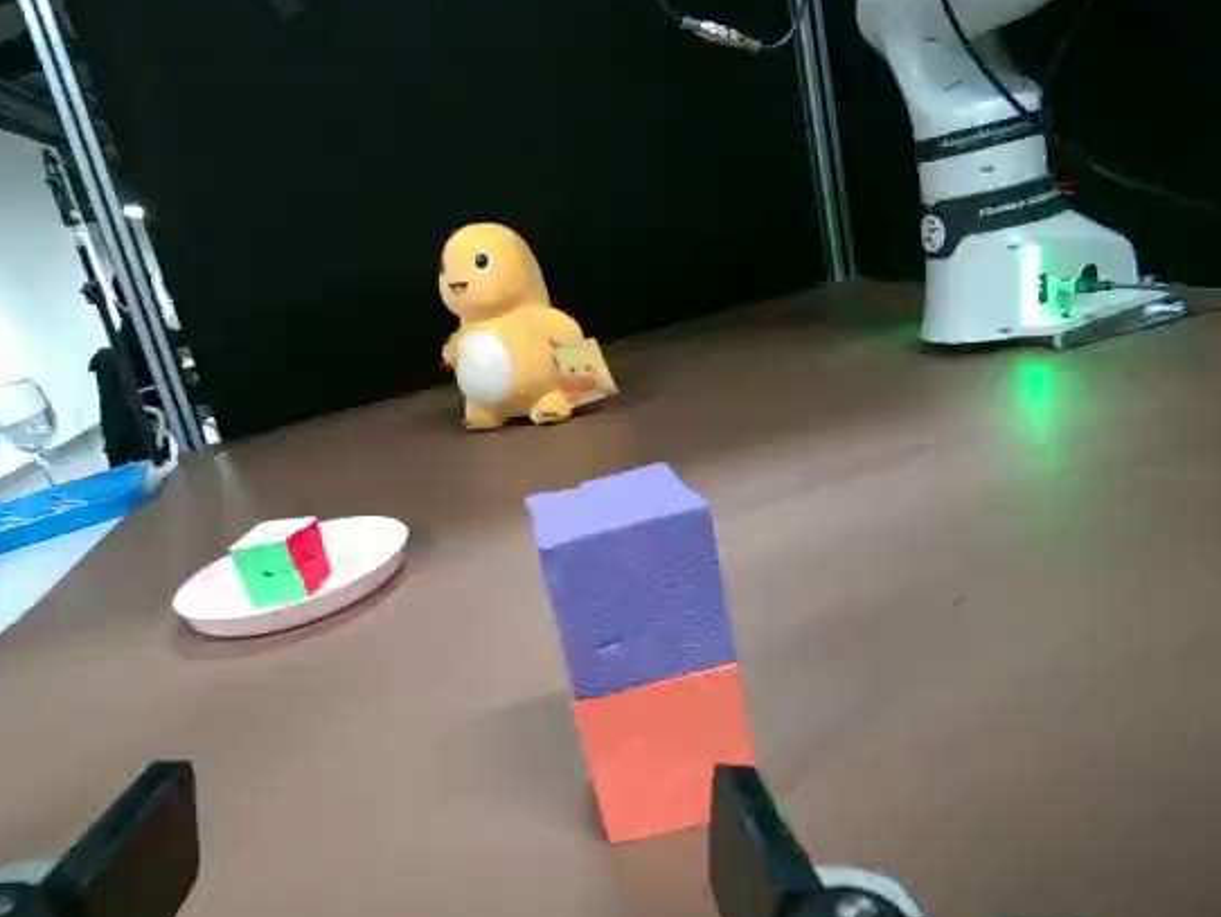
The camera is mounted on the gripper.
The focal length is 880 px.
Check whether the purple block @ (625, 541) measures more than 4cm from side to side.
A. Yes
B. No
A. Yes
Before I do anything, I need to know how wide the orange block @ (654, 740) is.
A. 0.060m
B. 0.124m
A. 0.060m
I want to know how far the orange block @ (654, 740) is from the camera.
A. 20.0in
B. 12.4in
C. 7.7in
B. 12.4in
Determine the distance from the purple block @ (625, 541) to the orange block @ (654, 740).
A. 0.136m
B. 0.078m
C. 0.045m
B. 0.078m
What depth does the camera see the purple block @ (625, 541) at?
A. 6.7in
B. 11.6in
B. 11.6in
